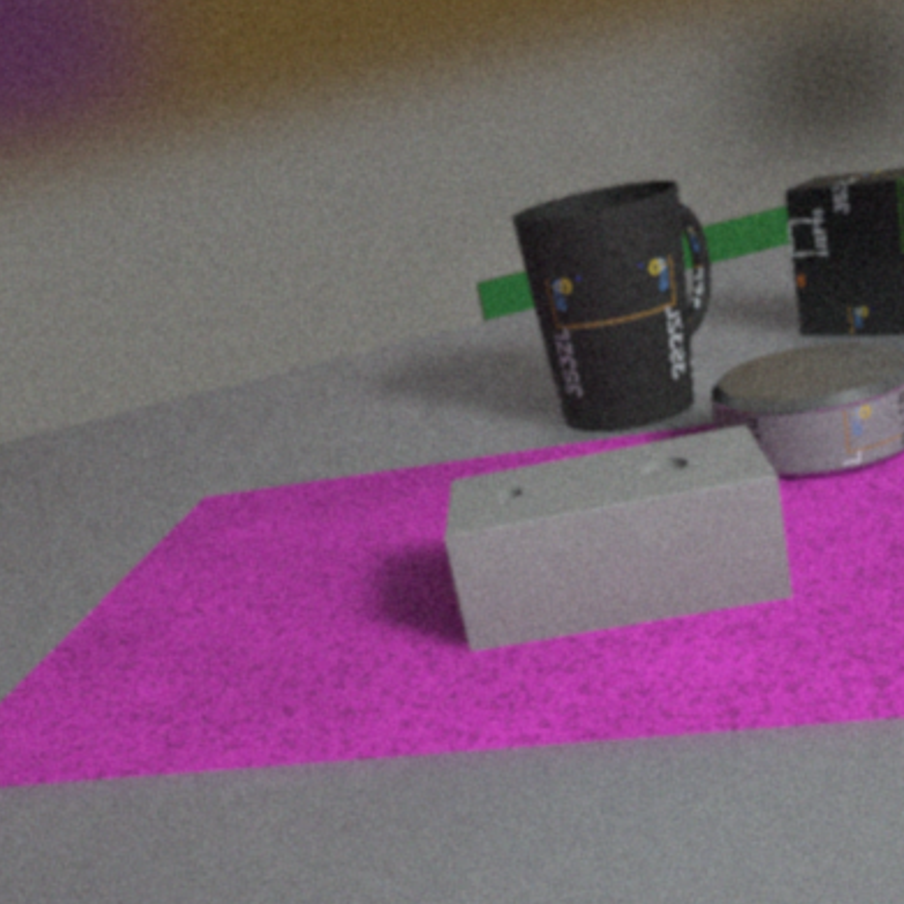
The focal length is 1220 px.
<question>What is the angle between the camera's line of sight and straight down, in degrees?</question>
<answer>73</answer>
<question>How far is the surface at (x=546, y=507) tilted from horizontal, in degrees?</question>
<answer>2</answer>
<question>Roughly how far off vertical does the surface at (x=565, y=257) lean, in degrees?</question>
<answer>3</answer>
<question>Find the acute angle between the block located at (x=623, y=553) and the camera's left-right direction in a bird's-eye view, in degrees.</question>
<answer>2</answer>
